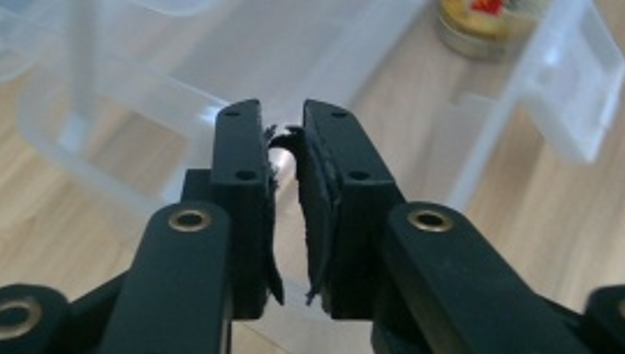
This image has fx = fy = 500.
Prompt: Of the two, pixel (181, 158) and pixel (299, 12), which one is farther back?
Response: pixel (299, 12)

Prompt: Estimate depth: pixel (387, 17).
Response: 375 millimeters

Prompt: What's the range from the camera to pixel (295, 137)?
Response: 113 millimeters

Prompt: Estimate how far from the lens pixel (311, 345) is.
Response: 243 millimeters

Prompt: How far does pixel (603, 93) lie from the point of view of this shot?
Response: 249 millimeters

